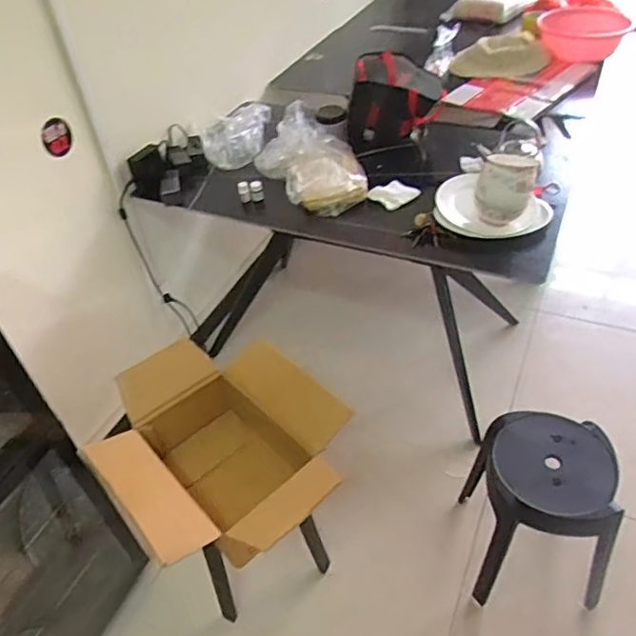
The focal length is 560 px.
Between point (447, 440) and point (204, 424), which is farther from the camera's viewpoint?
point (447, 440)

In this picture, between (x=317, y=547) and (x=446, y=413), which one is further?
(x=446, y=413)

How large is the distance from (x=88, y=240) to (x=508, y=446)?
1.260m

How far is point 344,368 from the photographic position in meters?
1.799

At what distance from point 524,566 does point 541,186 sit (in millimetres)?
1007

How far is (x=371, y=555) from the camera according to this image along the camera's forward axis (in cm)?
151.1

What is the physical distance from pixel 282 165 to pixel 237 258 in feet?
1.400

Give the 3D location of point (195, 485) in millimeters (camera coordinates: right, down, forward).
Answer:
(-278, 380, 1282)

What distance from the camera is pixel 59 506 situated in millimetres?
1453

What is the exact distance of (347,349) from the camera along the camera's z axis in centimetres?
179.5

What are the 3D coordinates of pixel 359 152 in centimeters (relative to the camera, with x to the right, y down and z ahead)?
(12.9, -51.4, 175.6)

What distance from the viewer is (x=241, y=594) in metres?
1.474

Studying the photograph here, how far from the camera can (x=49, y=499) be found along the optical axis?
4.741 ft

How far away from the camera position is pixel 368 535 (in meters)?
1.535

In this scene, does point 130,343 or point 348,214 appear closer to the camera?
point 348,214

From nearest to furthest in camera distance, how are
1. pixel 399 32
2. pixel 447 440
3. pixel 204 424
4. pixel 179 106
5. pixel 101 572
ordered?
pixel 204 424
pixel 101 572
pixel 447 440
pixel 179 106
pixel 399 32

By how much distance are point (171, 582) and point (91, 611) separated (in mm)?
213

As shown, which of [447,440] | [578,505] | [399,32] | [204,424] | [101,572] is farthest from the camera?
[399,32]

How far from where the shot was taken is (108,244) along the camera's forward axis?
5.437 ft

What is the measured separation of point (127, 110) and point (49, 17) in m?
0.460

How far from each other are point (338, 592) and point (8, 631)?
81.4 centimetres

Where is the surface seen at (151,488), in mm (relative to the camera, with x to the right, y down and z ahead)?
(-314, 322, 1064)

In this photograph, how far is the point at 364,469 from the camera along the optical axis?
5.320ft
